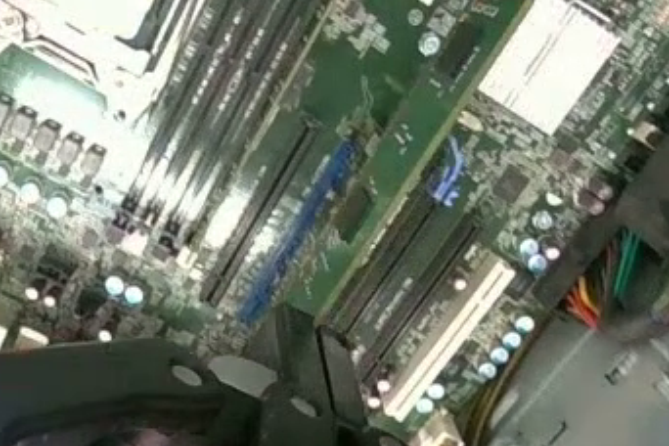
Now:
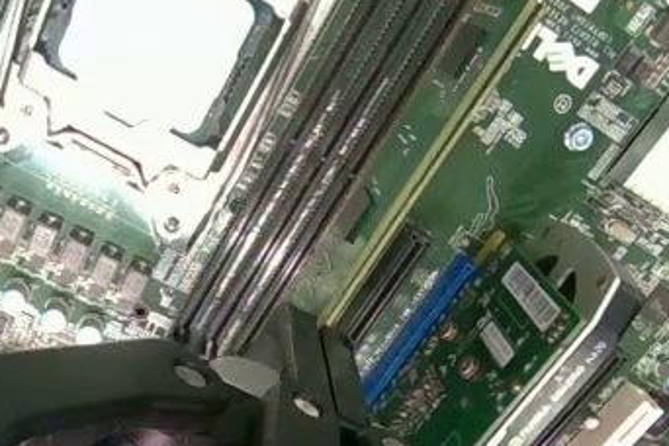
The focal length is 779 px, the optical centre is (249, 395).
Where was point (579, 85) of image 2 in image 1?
[427, 2]
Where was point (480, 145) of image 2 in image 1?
[353, 51]
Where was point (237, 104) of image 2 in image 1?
[164, 17]
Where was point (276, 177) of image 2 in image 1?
[197, 76]
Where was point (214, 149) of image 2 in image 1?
[148, 53]
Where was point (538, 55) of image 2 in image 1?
out of view
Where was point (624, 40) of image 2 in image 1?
out of view
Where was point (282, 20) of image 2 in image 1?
out of view
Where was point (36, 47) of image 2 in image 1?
out of view
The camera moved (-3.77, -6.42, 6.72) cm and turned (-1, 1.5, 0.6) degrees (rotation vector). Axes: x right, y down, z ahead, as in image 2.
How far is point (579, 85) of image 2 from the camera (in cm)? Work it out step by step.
In image 1: (427, 2)
Lens distortion: small
Without the rotation = (427, 2) rotated by (1, -1.5, -0.6) degrees = (403, -15)
Parallax in x = 403 - 579 = -176 px
Pixels from centre = 403 - 249 = 154 px
Depth = (focal length * move right - pixels from centre * move ahead) / parallax = (779 * (-3.77) - 154 * 6.72) / (-176) = (-2936.83 - 1034.88) / (-176) = -3971.71 / (-176) = 22.6 cm
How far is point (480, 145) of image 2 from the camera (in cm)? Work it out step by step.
In image 1: (353, 51)
Lens distortion: small
Without the rotation = (353, 51) rotated by (1, -1.5, -0.6) degrees = (329, 35)
Parallax in x = 329 - 480 = -151 px
Pixels from centre = 329 - 249 = 80 px
Depth = (focal length * move right - pixels from centre * move ahead) / parallax = (779 * (-3.77) - 80 * 6.72) / (-151) = (-2936.83 - 537.6) / (-151) = -3474.43 / (-151) = 23.0 cm
